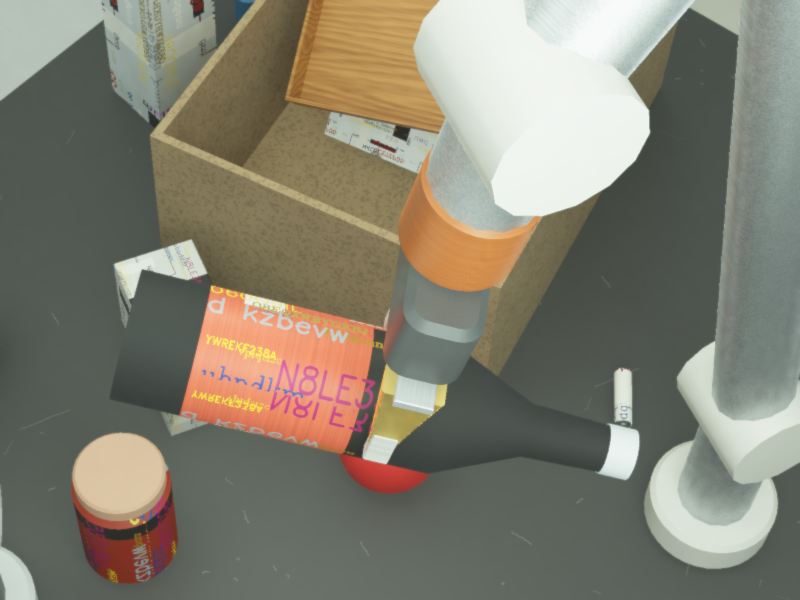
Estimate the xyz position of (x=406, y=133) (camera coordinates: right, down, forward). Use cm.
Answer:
(0.6, -14.4, 148.9)

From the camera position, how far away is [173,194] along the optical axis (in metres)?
1.380

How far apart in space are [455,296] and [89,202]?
0.733 meters

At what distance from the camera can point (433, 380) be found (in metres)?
0.865

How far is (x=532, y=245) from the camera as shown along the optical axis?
1318 mm

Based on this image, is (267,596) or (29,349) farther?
(29,349)

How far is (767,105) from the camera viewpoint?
880 millimetres

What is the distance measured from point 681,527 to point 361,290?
308 millimetres

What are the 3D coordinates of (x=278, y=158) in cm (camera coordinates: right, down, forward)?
(-10.9, -12.7, 154.1)

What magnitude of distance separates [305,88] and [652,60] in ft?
0.997

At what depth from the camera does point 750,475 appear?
1.217m

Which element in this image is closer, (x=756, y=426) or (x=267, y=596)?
(x=756, y=426)

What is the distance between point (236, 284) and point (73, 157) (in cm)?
21.3

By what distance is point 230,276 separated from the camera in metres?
1.435

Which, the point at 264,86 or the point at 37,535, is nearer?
the point at 37,535

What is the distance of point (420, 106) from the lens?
1.416 metres

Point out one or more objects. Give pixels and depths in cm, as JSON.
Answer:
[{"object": "bottle", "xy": [329, 385], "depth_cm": 95.0}]

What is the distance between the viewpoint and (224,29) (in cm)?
163.0
